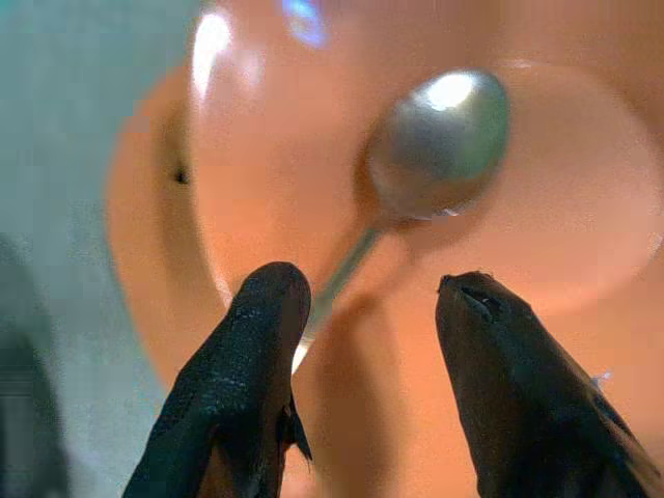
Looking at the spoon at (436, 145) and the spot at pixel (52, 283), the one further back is the spot at pixel (52, 283).
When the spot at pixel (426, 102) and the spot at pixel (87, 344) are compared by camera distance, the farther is the spot at pixel (87, 344).
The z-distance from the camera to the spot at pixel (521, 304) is 7.9 cm.
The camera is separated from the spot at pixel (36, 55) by 22.2 cm.
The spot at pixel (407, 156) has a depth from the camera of 14.6 cm.
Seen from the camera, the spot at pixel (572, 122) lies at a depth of 14.9 cm.
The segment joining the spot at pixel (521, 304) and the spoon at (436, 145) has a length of 8.0 cm.
